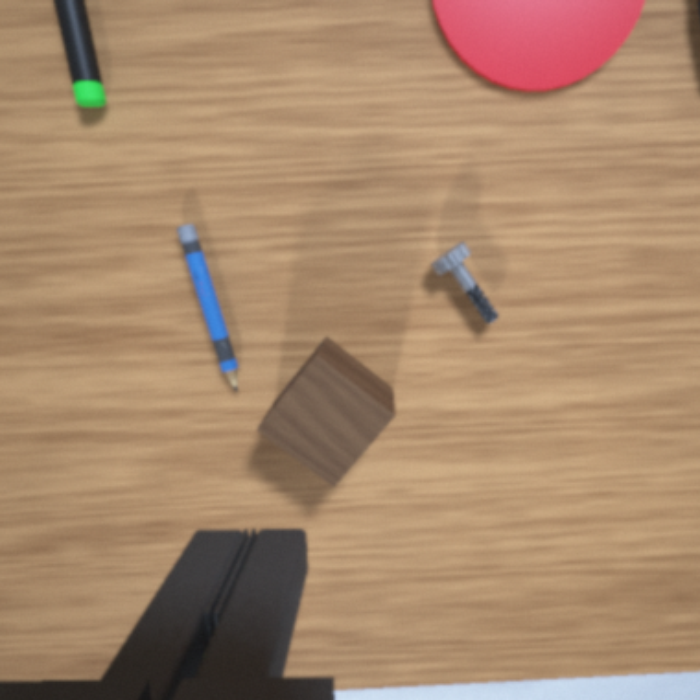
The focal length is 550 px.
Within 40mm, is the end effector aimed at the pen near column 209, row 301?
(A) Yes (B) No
B
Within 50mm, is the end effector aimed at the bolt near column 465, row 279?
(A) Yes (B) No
B
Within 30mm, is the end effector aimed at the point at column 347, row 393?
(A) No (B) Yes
B
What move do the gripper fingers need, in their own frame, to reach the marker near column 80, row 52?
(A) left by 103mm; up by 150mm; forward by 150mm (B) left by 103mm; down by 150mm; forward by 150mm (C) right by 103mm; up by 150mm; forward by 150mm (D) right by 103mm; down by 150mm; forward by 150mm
A
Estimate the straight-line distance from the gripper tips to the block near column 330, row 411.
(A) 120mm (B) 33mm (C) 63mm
A
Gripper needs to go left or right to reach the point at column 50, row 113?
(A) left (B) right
A
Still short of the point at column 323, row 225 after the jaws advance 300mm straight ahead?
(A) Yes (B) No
B
